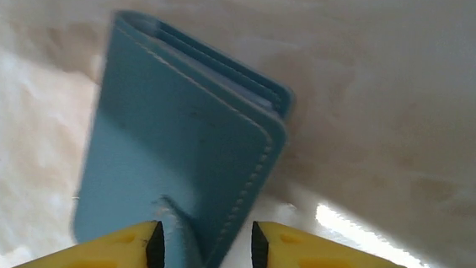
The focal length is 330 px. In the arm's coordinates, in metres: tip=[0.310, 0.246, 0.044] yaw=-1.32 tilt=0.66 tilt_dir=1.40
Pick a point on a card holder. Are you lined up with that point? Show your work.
Card holder: pixel (188, 125)
Where the gripper would land if lowered vertically: (212, 234)
Gap right in the image ≈ -0.011 m
Gap up in the image ≈ 0.031 m
Image right, in the arm's axes = (cos(yaw), sin(yaw)) = (cos(-1.32), sin(-1.32)) = (0.248, -0.969)
Image up, in the arm's axes = (-sin(yaw), cos(yaw)) = (0.969, 0.248)
Move = gap right · image right + gap up · image up = -0.011 · (0.248, -0.969) + 0.031 · (0.969, 0.248) = (0.027, 0.018) m
New position = tip + move = (0.310, 0.246) + (0.027, 0.018) = (0.337, 0.264) m
Distance to move = √(0.027² + 0.018²) = 0.032 m
Lined up (within 0.02 m)? 0.032 ≥ 0.02, so no
